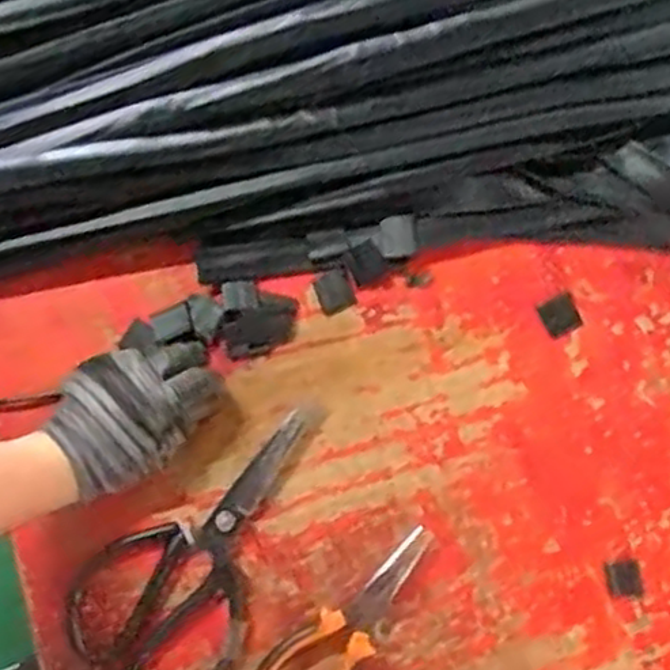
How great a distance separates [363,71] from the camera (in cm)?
61.5

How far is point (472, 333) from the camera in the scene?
625mm

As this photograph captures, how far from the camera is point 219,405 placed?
601mm

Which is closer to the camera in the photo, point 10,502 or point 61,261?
point 10,502

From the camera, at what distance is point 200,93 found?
61.3cm

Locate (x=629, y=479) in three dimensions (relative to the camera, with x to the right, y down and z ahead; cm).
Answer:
(20.3, 9.9, 59.8)

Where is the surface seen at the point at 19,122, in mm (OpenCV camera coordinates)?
(-217, -145, 629)

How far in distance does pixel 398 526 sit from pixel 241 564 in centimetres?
11.0

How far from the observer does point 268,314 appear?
63.4cm

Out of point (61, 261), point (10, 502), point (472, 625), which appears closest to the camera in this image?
point (10, 502)

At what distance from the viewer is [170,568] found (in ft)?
1.964

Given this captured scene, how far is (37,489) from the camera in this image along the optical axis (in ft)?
1.767

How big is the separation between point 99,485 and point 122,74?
0.281 meters

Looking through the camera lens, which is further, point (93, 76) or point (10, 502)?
point (93, 76)

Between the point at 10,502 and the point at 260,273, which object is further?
the point at 260,273

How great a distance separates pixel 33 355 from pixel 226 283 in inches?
5.92

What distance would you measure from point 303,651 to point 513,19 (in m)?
0.456

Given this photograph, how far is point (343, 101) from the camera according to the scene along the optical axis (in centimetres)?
61.4

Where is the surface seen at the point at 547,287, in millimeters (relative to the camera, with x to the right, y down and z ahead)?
(151, -34, 630)

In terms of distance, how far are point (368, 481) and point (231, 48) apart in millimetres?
312

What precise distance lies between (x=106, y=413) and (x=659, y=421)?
37.5cm

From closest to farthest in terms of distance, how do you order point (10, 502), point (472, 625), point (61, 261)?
1. point (10, 502)
2. point (472, 625)
3. point (61, 261)

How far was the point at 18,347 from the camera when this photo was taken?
2.140ft
